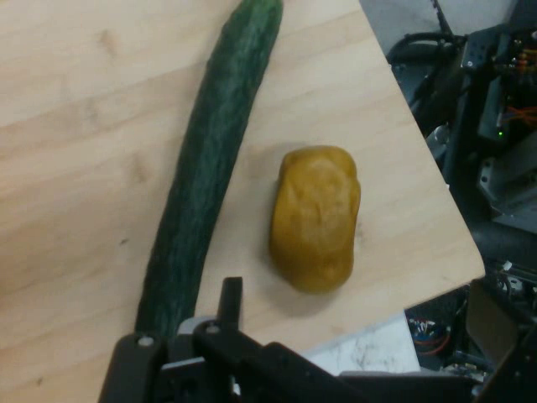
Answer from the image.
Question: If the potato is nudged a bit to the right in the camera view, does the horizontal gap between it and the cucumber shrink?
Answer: no

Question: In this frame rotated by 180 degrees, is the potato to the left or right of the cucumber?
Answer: left

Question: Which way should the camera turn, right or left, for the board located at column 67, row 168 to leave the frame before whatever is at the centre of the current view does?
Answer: right

